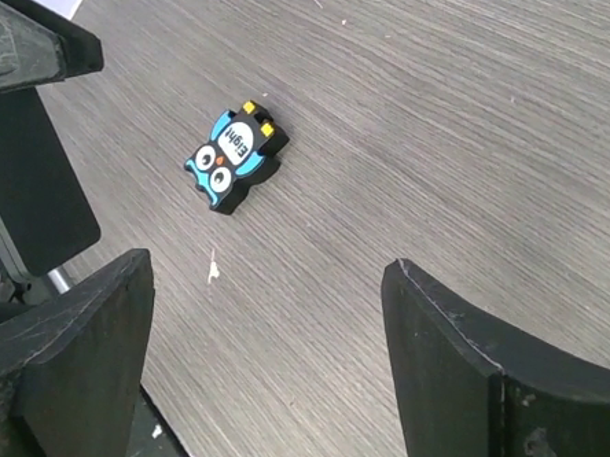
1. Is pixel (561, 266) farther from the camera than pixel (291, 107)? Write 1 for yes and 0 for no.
0
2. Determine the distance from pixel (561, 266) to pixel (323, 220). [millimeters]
approximately 138 mm
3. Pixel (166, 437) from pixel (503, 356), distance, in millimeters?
approximately 356 mm
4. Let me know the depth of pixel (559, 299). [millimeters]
approximately 292 mm
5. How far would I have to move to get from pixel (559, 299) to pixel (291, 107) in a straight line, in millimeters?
approximately 206 mm
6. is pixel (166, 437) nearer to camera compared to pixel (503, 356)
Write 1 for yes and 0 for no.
0
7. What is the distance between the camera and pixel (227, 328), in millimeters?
approximately 392 mm
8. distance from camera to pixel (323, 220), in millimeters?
approximately 370 mm
